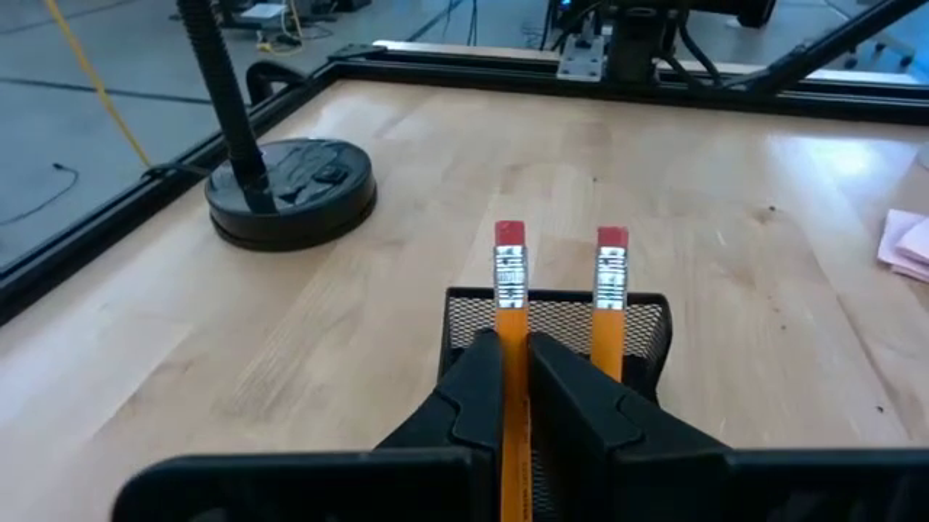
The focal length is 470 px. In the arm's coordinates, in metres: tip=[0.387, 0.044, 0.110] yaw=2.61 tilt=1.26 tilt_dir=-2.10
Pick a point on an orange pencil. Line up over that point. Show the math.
Orange pencil: pixel (510, 322)
Where the gripper would land: (511, 347)
Error right in the image ≈ 0.000 m
Error up in the image ≈ 0.004 m
Image right, in the arm's axes = (cos(yaw), sin(yaw)) = (cos(2.61), sin(2.61)) = (-0.862, 0.507)
Image up, in the arm's axes = (-sin(yaw), cos(yaw)) = (-0.507, -0.862)
Move = error right * image right + error up * image up = 0.000 * (-0.862, 0.507) + 0.004 * (-0.507, -0.862) = (-0.002, -0.003) m
New position = tip + move = (0.387, 0.044) + (-0.002, -0.003) = (0.385, 0.041) m
Distance to move = sqrt((-0.002)^2 + (-0.003)^2) = 0.004 m
Lined up to begin with (within 0.02 m)? 0.004 < 0.02, so yes
